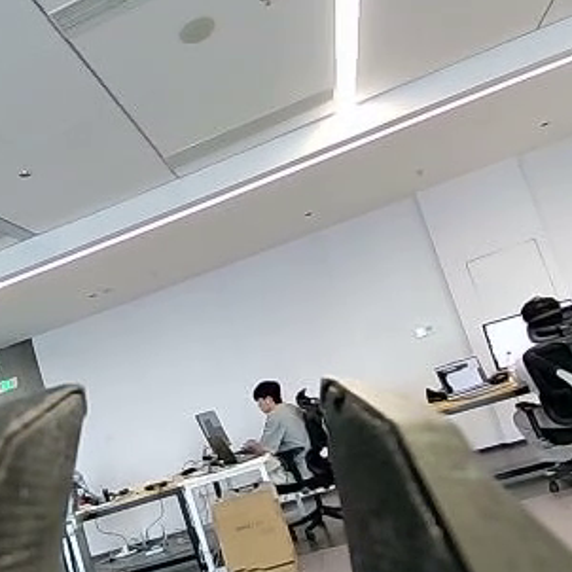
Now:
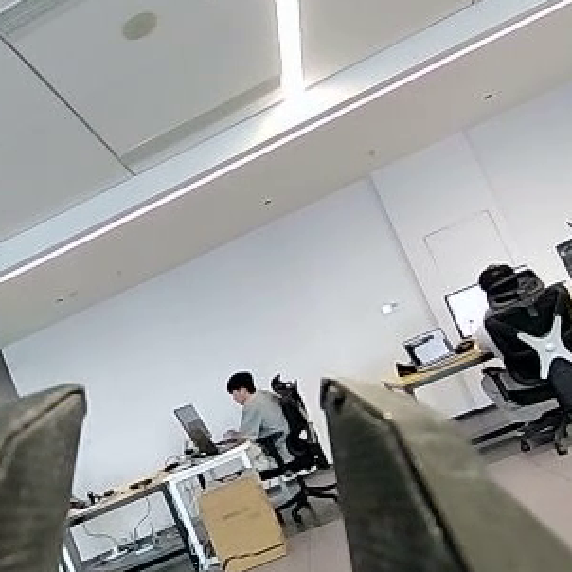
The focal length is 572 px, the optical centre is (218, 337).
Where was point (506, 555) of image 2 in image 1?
on the gripper
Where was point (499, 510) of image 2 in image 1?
on the gripper
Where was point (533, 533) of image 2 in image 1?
on the gripper
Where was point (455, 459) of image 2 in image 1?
on the gripper
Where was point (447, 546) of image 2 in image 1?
on the gripper
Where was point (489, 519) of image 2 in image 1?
on the gripper
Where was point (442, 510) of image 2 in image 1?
on the gripper
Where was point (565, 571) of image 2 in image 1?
on the gripper
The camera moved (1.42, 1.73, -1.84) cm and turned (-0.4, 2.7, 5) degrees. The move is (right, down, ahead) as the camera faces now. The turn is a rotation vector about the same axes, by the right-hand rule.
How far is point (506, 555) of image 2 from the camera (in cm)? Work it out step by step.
In image 1: it moves with the camera, so can't triangulate
Depth by eye ≈ 5.8 cm
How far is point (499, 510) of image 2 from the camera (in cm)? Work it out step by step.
In image 1: it moves with the camera, so can't triangulate
Depth by eye ≈ 6.4 cm
